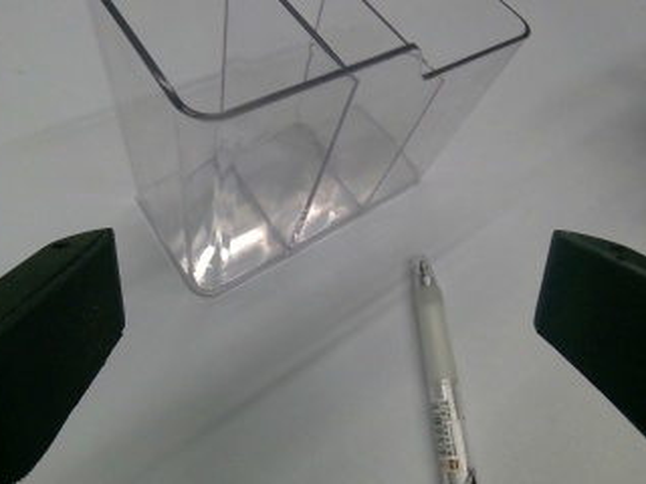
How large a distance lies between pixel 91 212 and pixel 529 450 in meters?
0.200

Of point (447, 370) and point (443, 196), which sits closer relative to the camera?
point (447, 370)

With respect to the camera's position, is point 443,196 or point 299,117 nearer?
point 299,117

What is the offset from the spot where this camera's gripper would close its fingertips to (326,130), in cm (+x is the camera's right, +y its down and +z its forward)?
(-0.3, -3.1, 0.2)

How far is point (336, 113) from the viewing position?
110 millimetres

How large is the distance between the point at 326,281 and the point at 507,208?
0.107m

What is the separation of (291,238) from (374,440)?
0.267 feet

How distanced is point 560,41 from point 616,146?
0.298ft

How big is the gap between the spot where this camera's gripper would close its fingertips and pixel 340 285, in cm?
7.7

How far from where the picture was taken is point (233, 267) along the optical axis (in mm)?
161

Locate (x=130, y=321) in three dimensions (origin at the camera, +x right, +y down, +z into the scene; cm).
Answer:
(-7.3, 3.0, 16.1)

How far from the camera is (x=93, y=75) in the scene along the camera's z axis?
0.691 ft

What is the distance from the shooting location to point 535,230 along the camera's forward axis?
22.5 cm

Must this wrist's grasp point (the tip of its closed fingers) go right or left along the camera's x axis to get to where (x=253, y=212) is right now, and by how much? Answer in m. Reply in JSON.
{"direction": "left", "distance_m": 0.025}

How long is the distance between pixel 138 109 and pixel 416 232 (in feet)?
0.448

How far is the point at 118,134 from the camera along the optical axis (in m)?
0.198

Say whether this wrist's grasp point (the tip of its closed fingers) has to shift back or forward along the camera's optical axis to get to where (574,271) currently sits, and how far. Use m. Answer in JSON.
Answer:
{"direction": "back", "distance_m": 0.028}

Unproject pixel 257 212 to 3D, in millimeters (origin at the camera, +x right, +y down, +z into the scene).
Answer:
(-20, -9, 131)

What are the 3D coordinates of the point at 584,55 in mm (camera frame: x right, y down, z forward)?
(179, -129, 309)

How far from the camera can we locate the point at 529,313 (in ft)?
0.663

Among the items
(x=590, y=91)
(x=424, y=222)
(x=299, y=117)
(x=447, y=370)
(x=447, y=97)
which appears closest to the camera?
(x=299, y=117)

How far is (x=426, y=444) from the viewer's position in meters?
0.166

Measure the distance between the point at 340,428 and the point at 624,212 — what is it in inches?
7.83

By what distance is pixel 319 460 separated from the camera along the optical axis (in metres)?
0.155

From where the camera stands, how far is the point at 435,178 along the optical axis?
8.89 inches

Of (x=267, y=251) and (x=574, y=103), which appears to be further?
(x=574, y=103)

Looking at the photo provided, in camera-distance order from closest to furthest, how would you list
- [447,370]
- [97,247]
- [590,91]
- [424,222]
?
[97,247] < [447,370] < [424,222] < [590,91]
